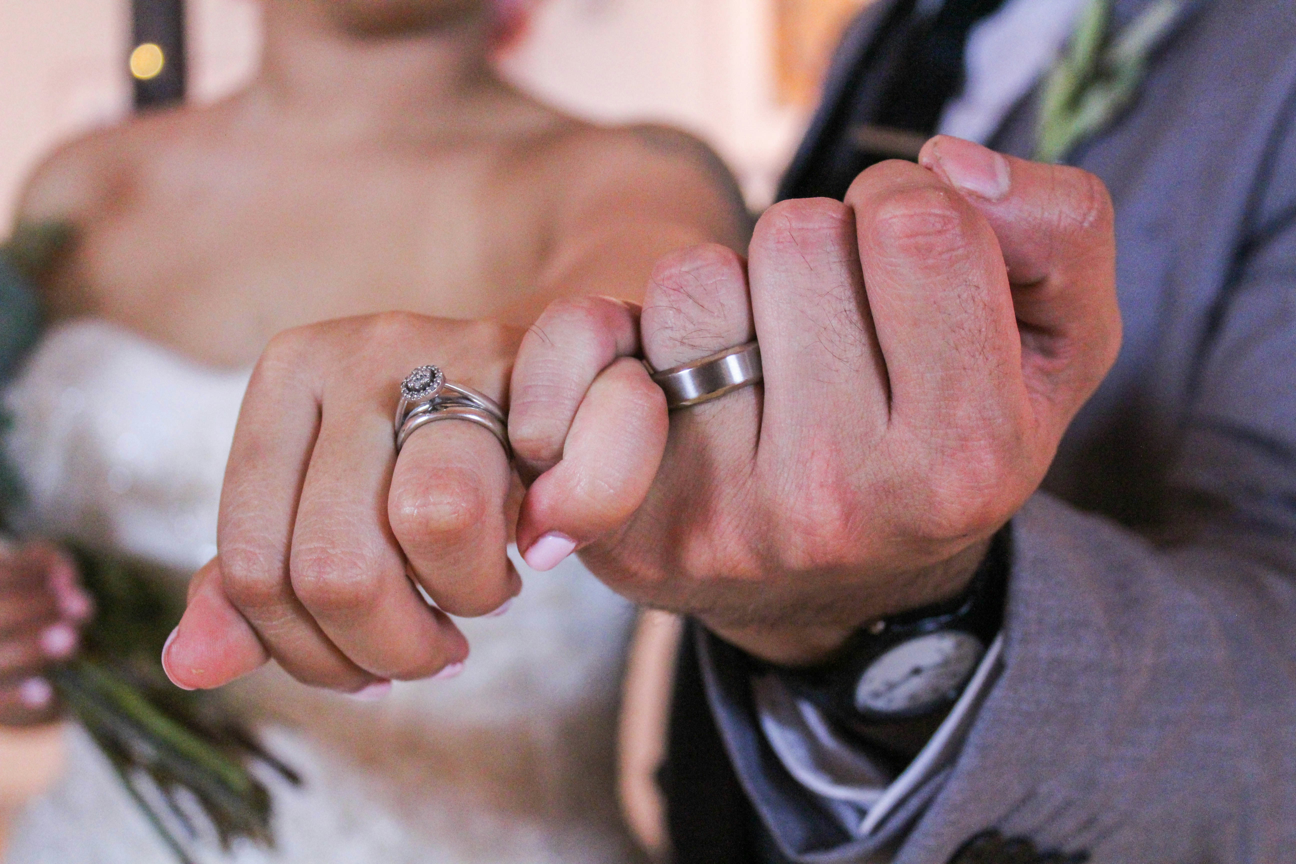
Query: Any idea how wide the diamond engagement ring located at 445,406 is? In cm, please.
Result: 1.9
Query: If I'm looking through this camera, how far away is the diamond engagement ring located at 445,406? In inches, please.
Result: 6.4
